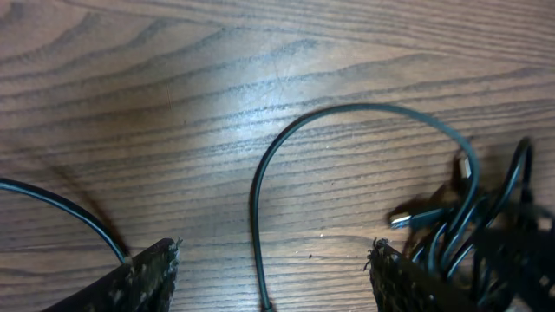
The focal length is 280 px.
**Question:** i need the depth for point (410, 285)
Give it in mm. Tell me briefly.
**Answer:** About 71 mm from the camera.

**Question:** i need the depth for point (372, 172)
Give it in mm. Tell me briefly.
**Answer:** About 189 mm from the camera.

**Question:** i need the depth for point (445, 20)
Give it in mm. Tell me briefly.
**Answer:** About 188 mm from the camera.

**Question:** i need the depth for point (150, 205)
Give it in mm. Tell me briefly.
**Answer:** About 156 mm from the camera.

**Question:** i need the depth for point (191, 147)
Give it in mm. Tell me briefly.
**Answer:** About 158 mm from the camera.

